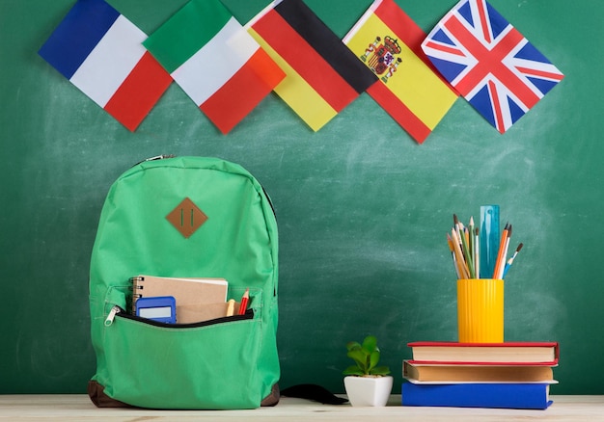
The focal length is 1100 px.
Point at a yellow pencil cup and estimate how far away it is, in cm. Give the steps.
Position in the image: (480, 310)
Opposite edges: (480, 278), (481, 342)
Size in pixels = √((481 − 480)² + (342 − 278)²) = 64 px
Physical size ≈ 10.3 cm
Distance from the camera = focal length × physical size ÷ size in pixels = 1100 × 10.3 ÷ 64 = 177.0 cm
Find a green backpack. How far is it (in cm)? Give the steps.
Position in the image: (184, 250)
Opposite edges: (182, 408), (188, 157)
Size in pixels = √((188 − 182)² + (408 − 157)²) = 251 px
Physical size ≈ 40.6 cm
Distance from the camera = focal length × physical size ÷ size in pixels = 1100 × 40.6 ÷ 251 = 177.9 cm
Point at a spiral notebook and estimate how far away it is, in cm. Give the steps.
Position in the image: (185, 295)
Opposite edges: (132, 285), (226, 303)
Size in pixels = √((226 − 132)² + (303 − 285)²) = 96 px
Physical size ≈ 15.1 cm
Distance from the camera = focal length × physical size ÷ size in pixels = 1100 × 15.1 ÷ 96 = 173.0 cm
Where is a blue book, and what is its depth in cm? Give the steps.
Position in the image: (478, 396)
Opposite edges: (402, 394), (547, 396)
Size in pixels = √((547 − 402)² + (396 − 394)²) = 145 px
Physical size ≈ 22.4 cm
Distance from the camera = focal length × physical size ÷ size in pixels = 1100 × 22.4 ÷ 145 = 169.9 cm
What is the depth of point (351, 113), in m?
2.047
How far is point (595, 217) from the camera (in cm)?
202.9
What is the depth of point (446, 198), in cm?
203.2
